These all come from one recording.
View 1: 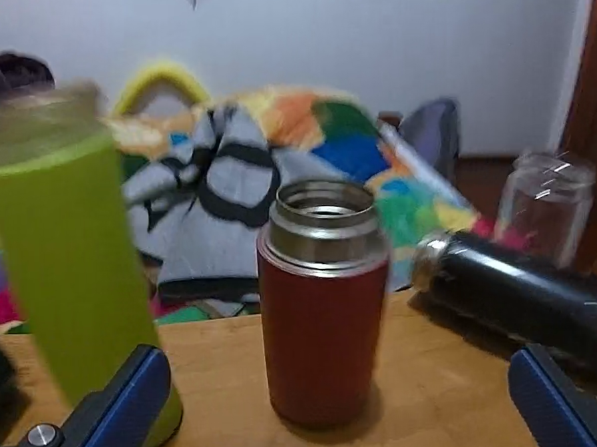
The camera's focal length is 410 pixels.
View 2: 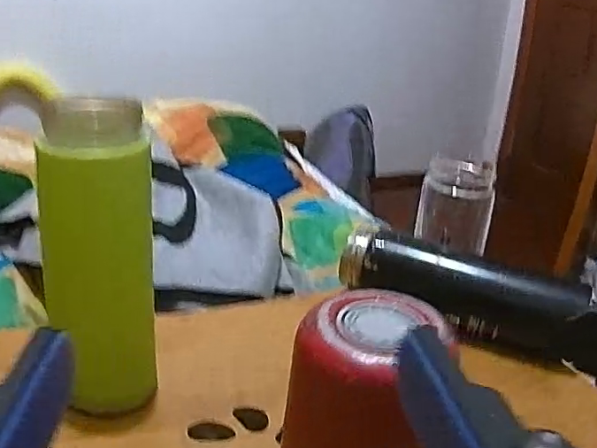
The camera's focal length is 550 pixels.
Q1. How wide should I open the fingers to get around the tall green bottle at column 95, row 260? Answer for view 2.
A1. 60 millimeters

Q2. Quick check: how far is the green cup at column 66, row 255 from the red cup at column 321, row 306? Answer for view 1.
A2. 104 millimeters

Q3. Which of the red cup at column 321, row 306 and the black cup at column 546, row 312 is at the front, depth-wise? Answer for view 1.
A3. the red cup

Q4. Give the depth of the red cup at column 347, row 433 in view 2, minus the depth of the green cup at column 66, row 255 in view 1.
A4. 44 millimeters

